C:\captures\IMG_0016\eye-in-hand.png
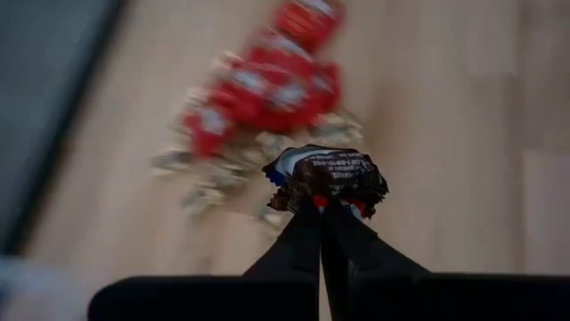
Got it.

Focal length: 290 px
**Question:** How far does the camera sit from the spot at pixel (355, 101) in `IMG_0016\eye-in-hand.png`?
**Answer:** about 0.311 metres

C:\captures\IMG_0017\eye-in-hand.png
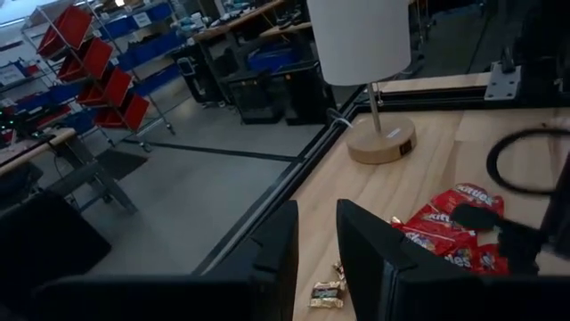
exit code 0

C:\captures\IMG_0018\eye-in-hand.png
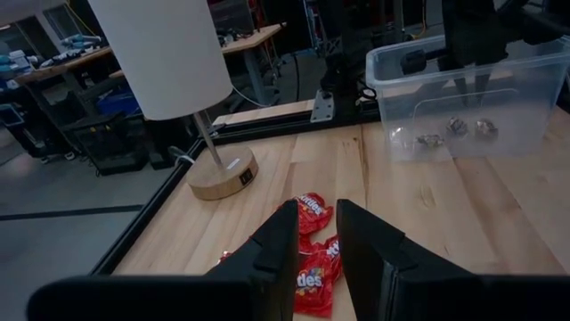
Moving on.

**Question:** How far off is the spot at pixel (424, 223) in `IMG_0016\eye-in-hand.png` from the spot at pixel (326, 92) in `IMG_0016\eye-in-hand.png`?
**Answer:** about 0.157 metres

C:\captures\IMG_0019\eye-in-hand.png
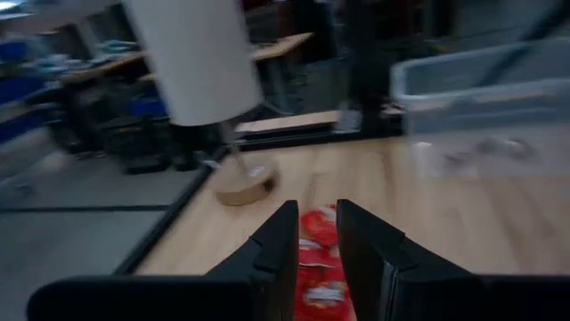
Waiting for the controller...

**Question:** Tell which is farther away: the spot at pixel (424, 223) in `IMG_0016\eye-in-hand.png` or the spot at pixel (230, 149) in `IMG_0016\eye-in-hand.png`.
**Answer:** the spot at pixel (230, 149) in `IMG_0016\eye-in-hand.png`

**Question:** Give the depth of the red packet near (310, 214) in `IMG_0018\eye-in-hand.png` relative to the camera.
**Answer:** about 0.414 metres

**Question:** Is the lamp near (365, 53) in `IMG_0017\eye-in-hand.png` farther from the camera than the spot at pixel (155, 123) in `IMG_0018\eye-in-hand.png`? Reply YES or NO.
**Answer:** NO

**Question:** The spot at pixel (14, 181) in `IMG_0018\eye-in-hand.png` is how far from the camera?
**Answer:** about 3.286 metres

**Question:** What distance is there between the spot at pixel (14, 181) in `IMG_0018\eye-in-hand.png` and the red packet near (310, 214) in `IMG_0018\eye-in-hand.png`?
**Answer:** about 4.277 metres

